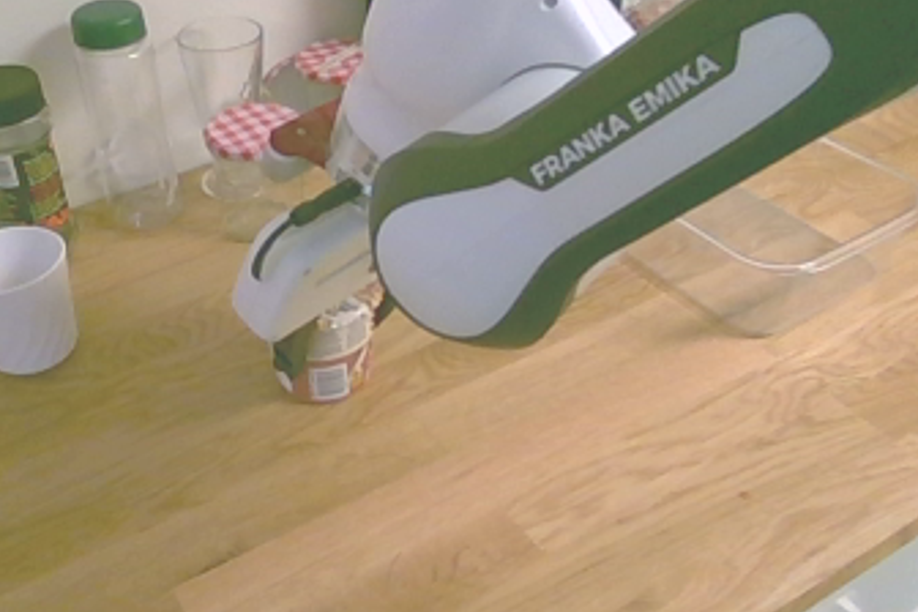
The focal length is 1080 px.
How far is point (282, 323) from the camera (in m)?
0.610
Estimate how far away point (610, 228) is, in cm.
39.8
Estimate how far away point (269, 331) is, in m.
0.609
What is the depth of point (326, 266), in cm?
60.2
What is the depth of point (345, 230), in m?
0.587
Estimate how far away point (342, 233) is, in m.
0.586
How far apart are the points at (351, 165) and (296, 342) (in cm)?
14.5
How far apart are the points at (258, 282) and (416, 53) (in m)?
0.162
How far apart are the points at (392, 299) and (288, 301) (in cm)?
17.0
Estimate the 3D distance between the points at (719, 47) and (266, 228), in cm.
29.0
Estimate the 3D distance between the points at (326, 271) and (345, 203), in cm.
4.5
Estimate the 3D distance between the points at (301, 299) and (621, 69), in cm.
27.4
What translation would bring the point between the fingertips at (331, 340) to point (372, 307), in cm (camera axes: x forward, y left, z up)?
1.7, -2.9, 2.3
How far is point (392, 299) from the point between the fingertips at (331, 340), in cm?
5.1
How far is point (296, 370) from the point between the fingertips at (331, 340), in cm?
5.2
